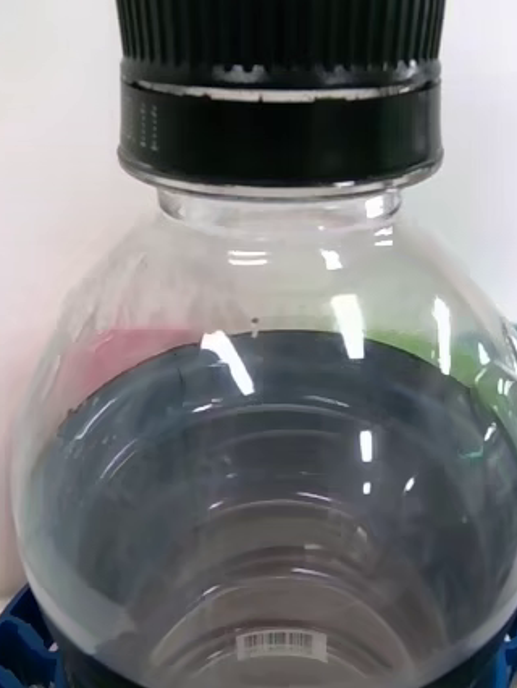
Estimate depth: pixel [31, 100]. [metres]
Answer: 0.381 metres
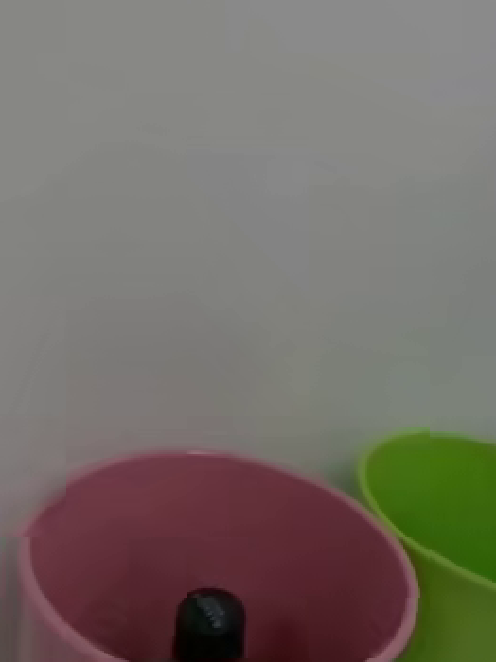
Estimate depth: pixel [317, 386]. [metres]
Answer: 0.439 metres
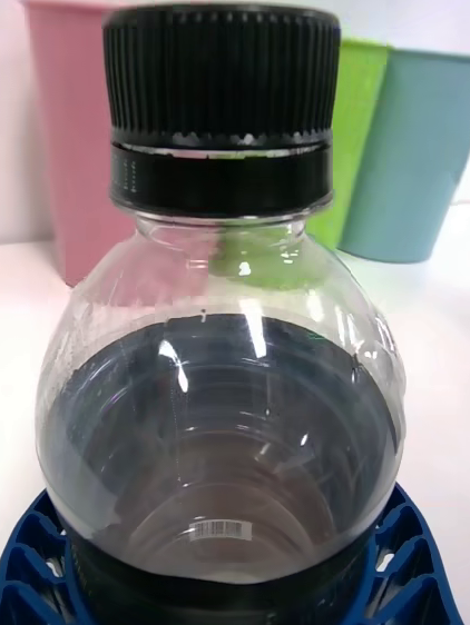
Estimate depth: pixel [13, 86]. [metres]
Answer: 0.410 metres
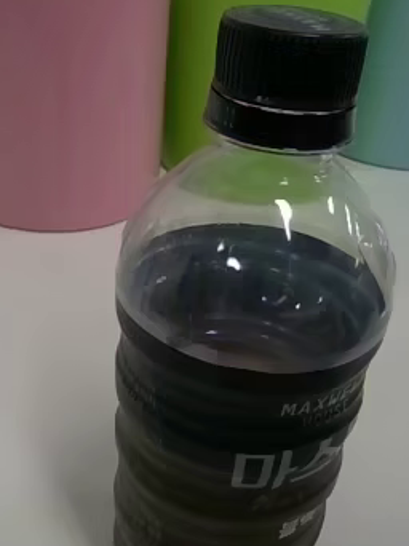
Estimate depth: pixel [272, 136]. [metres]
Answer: 0.126 metres
